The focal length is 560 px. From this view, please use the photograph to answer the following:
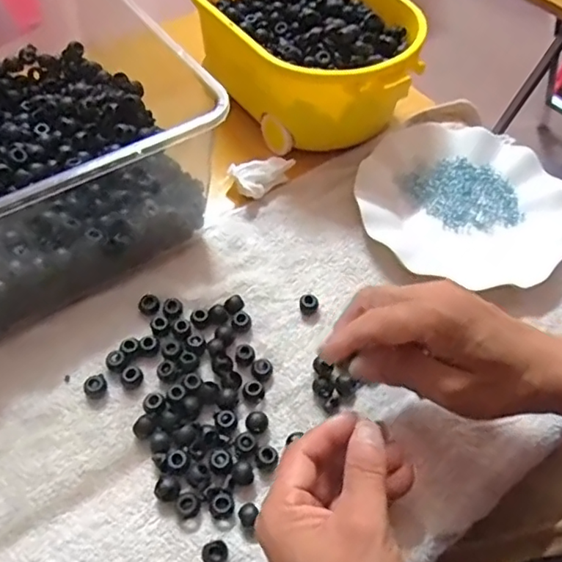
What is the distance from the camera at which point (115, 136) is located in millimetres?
438

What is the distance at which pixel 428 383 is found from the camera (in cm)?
31.9

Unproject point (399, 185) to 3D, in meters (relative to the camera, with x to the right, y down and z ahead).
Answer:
(0.109, -0.088, 0.518)

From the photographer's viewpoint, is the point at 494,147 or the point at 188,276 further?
the point at 494,147

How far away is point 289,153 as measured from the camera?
53.7 centimetres

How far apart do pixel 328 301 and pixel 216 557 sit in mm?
201

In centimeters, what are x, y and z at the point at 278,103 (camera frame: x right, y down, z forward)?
(-0.2, -15.6, 49.4)

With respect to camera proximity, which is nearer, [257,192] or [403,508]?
[403,508]

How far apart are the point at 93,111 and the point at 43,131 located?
0.043 m

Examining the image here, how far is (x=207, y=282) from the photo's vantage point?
1.539ft

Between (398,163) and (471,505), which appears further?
(398,163)

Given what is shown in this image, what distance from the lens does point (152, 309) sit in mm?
426

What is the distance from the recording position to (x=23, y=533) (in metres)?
0.344

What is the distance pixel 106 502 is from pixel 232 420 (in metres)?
0.093

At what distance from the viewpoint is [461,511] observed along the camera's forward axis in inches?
14.12

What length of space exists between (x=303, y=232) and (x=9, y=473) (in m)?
0.285

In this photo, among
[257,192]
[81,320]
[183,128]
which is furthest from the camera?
[257,192]

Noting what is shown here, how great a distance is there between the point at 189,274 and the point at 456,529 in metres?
0.275

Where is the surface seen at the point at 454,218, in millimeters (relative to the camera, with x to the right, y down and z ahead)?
(153, -55, 496)

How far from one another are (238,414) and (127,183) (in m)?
0.194

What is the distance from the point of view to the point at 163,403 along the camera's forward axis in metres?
0.384

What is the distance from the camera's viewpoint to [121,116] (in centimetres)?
44.4

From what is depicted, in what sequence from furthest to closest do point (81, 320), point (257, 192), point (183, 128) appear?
point (257, 192)
point (81, 320)
point (183, 128)
